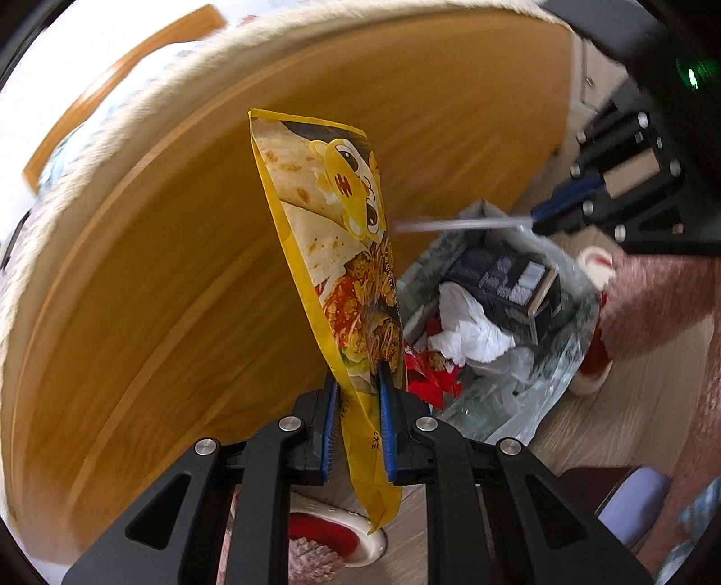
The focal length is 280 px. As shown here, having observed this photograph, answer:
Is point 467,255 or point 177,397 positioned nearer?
point 177,397

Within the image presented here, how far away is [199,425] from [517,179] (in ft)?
1.786

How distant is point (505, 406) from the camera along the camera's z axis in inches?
10.17

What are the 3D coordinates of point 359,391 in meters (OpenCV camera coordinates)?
(0.001, 0.033, 0.098)

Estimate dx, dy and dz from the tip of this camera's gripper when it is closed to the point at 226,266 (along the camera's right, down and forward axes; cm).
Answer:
(-7.0, -5.4, 0.7)

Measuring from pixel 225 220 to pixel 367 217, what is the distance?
0.071 metres

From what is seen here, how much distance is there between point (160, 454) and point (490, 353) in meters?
0.313

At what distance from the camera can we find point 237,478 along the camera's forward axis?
0.207 feet

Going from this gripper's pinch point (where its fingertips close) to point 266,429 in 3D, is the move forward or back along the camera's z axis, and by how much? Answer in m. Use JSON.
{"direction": "back", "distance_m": 0.057}

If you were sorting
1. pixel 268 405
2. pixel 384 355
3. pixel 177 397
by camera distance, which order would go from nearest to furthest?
1. pixel 384 355
2. pixel 177 397
3. pixel 268 405

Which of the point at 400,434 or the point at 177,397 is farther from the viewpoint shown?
the point at 177,397

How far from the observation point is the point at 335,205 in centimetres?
9.5

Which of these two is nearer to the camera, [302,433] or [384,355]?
[302,433]

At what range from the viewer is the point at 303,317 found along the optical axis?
20.6 cm

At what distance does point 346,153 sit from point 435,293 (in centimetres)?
22.0

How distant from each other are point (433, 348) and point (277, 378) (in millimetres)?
159

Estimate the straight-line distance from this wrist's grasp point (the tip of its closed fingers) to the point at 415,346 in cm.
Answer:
16.7

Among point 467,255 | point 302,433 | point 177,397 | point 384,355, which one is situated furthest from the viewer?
point 467,255

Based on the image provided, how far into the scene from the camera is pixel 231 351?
0.564 ft

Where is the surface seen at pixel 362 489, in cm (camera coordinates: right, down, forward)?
(0.3, 8.4, 10.5)

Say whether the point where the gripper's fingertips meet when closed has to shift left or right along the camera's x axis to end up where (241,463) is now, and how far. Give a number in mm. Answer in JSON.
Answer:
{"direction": "left", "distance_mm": 33}

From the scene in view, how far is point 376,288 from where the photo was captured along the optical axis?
0.115 m

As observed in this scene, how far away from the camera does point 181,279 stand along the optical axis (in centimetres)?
12.1

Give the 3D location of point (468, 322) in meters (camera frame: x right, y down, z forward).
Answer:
(0.112, 0.020, 0.261)

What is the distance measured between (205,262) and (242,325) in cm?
5.4

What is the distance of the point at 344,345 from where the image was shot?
0.304 ft

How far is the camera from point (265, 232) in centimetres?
14.3
